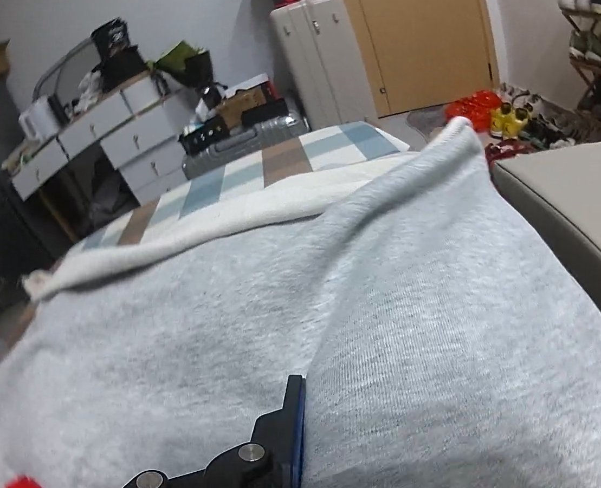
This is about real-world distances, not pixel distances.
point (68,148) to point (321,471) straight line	160.3 cm
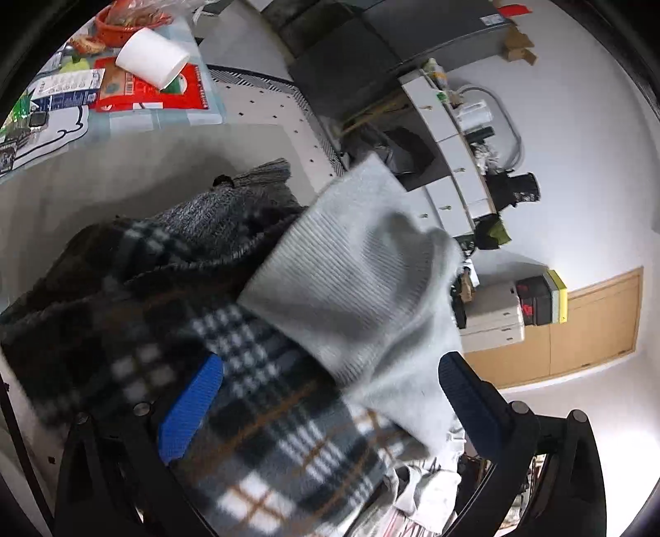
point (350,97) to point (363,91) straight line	8.7 cm
